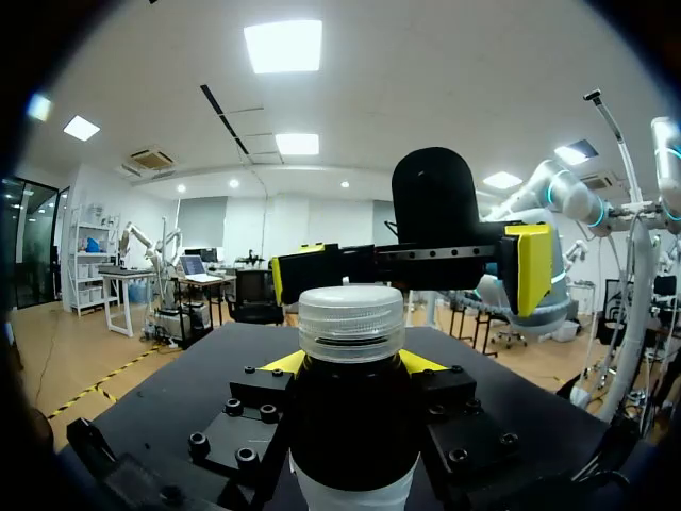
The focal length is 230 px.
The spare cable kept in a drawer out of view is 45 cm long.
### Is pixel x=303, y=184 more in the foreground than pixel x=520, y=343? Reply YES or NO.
NO.

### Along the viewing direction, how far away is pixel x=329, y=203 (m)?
3.63

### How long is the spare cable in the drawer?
45 cm

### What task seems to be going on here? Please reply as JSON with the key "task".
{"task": "gripping a capped bottle, perhaps to turn or remove its cap"}

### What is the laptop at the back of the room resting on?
The laptop is resting on a table.

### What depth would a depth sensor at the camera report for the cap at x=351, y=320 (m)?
0.08

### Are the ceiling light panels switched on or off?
Switched on

